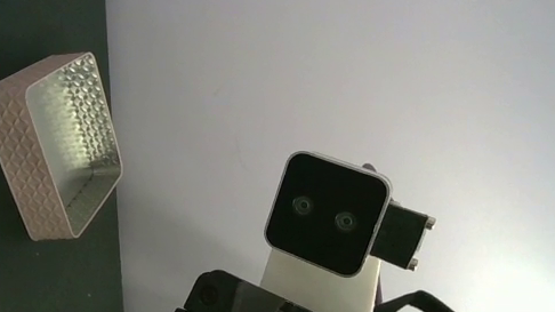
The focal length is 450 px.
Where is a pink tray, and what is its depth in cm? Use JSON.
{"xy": [15, 159], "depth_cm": 43.8}
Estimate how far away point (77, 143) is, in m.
0.59
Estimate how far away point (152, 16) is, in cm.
76.7
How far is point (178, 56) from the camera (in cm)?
76.2
